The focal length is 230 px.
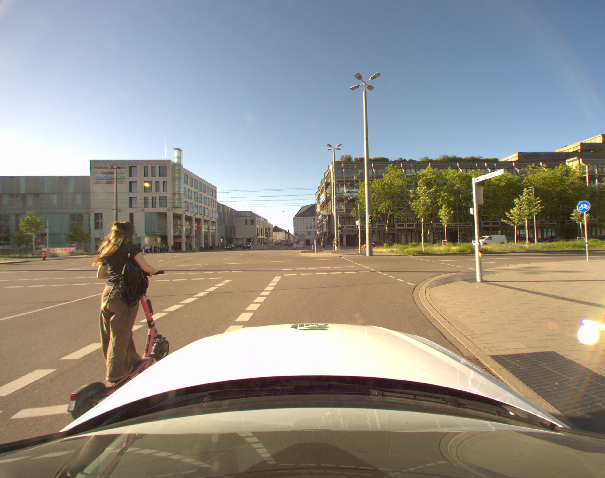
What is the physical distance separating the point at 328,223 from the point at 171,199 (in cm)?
3864

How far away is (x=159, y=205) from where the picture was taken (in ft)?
169

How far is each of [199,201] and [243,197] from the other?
45876 mm

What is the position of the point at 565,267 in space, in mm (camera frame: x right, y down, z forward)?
(11303, 1283, 9872)

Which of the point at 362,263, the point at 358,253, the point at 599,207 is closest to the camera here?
the point at 362,263

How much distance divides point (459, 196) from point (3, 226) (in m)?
105

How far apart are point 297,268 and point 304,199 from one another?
42.1 ft

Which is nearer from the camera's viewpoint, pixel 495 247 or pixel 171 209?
pixel 495 247

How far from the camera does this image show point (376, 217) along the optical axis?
5107cm

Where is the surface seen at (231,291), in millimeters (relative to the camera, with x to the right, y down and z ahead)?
(-2267, 1598, 6853)

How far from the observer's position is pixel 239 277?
9371 mm

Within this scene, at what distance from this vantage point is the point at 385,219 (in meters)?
62.2

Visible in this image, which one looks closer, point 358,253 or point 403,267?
point 403,267

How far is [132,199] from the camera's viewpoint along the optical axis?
51.5 meters

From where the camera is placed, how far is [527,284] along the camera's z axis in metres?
6.87

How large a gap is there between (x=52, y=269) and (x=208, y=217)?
2397 inches

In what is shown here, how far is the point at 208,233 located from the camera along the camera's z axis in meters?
72.0

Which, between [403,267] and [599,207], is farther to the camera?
[599,207]

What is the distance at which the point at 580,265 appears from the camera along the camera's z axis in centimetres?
1031

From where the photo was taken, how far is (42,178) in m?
50.5

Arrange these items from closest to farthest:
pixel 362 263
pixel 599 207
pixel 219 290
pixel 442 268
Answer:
pixel 219 290 → pixel 442 268 → pixel 362 263 → pixel 599 207

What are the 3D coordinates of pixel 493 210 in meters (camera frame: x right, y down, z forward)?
(36.78, -5.33, 44.58)

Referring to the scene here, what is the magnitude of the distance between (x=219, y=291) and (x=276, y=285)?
1789mm
